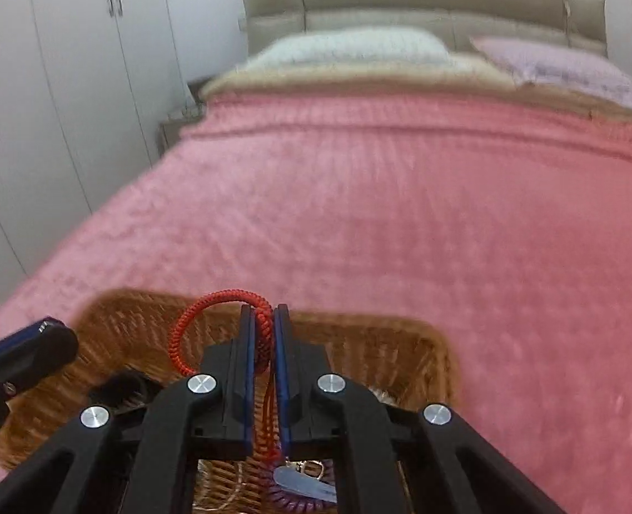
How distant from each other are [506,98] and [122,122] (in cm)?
155.7

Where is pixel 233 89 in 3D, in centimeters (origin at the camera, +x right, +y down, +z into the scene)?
(-25.0, -53.0, 97.0)

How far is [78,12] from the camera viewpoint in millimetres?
874

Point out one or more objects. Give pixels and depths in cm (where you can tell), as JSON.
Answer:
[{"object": "basket", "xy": [399, 351], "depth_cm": 22.5}, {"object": "red braided cord bracelet", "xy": [199, 315]}, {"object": "blue tag", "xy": [298, 482], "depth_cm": 17.0}]

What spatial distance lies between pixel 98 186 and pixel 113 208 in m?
0.910

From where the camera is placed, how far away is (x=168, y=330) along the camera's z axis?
0.866ft

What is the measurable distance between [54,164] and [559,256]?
4.775 ft

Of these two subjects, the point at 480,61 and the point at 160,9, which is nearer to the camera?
the point at 480,61

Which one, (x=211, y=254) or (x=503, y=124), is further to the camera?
(x=503, y=124)

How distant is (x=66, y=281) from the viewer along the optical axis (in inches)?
14.66

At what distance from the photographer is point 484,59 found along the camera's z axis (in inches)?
40.34

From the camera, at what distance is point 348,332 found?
229 mm

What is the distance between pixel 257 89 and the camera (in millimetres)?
959

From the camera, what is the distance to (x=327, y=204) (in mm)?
491

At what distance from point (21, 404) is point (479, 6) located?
1820mm

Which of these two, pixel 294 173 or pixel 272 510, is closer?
pixel 272 510

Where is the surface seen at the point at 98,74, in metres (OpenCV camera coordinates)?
(-0.906, -0.782, 1.093)

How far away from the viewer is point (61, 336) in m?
0.116
